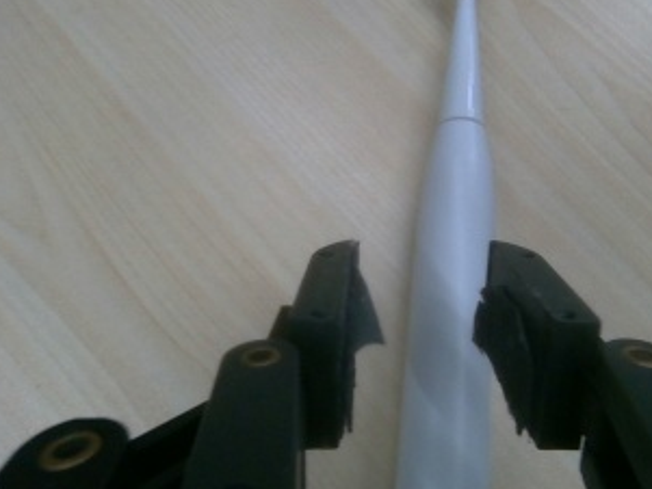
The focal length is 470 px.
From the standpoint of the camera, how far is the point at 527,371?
0.07 meters

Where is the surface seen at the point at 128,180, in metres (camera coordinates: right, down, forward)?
(-0.066, -0.022, 0.167)

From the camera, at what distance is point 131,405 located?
148 millimetres

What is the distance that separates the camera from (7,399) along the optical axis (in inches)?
5.90

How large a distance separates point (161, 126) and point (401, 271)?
0.10 m

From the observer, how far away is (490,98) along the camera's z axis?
0.562 feet

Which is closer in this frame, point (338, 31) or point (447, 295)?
point (447, 295)

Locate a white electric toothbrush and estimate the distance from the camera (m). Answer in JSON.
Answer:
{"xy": [451, 312], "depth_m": 0.121}

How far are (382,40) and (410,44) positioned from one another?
0.01 m

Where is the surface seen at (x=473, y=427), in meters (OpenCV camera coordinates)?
(0.038, 0.047, 0.116)

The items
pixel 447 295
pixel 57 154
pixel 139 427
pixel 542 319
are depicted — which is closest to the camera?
pixel 542 319

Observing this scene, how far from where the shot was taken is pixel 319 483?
5.53 inches

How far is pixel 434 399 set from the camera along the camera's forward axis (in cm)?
11.6

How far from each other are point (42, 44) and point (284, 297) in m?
0.13

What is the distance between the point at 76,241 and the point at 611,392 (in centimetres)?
15.8

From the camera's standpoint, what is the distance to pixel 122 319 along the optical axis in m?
0.15

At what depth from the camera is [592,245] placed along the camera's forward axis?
15.6 centimetres

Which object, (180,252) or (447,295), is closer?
(447,295)
